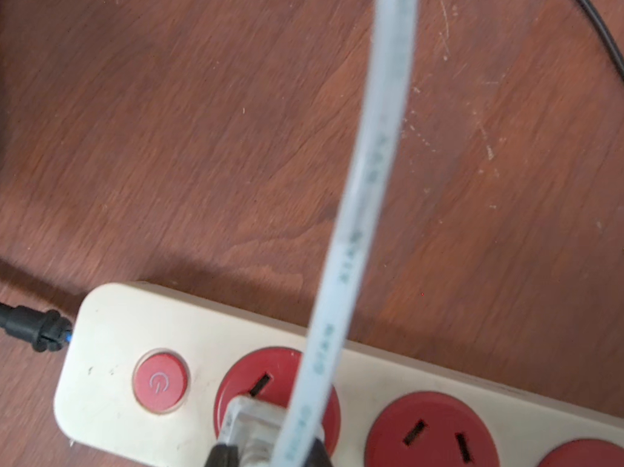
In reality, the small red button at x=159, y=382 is 0.016 m wide.
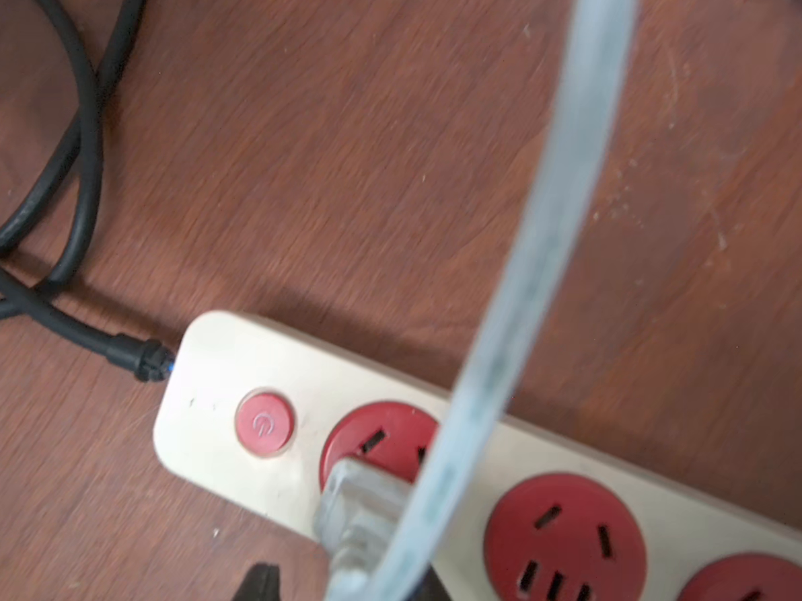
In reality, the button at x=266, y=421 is 0.017 m wide.
